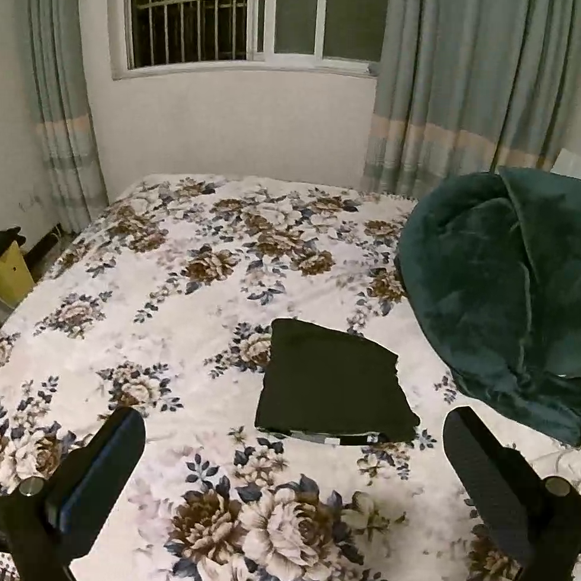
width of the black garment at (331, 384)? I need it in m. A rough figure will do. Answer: 0.29 m.
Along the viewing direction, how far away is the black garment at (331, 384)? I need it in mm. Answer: 717 mm.
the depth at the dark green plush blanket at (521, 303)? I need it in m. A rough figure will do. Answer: 0.73 m.
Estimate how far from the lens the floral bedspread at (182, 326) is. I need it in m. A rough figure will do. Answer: 0.81 m.
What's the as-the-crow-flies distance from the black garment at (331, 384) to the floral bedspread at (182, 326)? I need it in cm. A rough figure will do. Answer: 35 cm.
